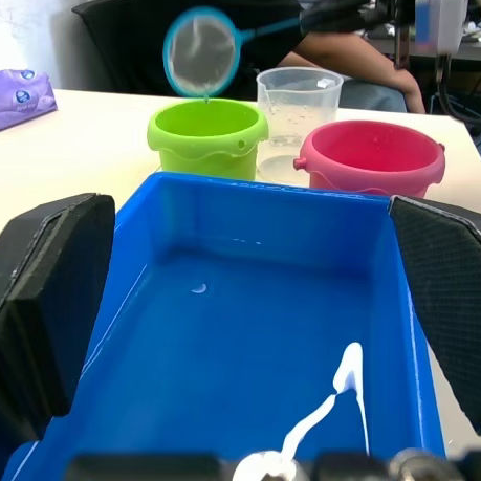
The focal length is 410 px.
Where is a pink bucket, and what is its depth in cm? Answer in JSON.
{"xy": [359, 156], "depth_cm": 39.1}
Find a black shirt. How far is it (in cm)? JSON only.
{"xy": [255, 3], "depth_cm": 88.0}
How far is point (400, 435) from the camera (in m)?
0.17
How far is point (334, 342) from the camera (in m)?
0.27
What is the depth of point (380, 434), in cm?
19.8
